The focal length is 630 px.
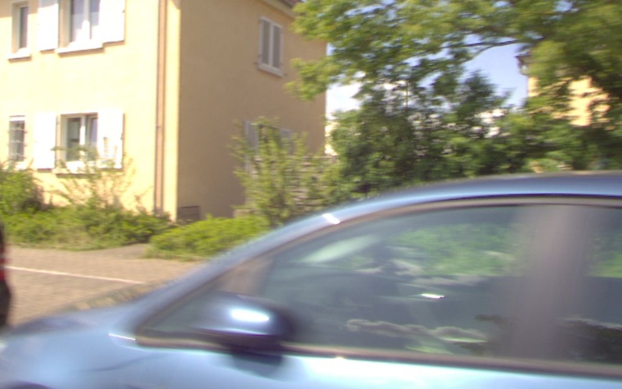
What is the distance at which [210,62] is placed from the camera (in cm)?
1483

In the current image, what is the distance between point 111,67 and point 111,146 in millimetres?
1794

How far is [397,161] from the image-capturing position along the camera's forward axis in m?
11.0

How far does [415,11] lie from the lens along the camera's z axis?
7905 millimetres

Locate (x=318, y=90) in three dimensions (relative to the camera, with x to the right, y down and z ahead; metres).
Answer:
(0.11, -1.77, 10.99)

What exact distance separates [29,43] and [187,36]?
4662 mm

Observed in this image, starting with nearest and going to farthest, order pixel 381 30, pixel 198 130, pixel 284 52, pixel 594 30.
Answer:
pixel 594 30 → pixel 381 30 → pixel 198 130 → pixel 284 52

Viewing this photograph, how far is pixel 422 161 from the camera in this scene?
10.8 metres

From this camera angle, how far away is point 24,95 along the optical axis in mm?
15476

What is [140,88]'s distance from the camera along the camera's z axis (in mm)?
14044

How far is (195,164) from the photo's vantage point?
14.3 meters

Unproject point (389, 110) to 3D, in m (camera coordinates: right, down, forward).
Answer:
(1.46, -1.53, 11.98)

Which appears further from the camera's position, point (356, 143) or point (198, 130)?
point (198, 130)

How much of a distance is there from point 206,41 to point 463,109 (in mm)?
6787

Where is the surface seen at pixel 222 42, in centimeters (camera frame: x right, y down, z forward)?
(-222, -362, 1525)

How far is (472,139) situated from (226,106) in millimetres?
6935

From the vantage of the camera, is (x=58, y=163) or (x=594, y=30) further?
(x=58, y=163)

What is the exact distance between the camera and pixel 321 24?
11796mm

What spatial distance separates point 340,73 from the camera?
10568 millimetres

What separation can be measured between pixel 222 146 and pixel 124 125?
248cm

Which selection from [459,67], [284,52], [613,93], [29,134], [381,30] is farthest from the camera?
[284,52]

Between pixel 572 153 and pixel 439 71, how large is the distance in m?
4.14

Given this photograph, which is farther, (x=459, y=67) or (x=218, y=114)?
(x=218, y=114)
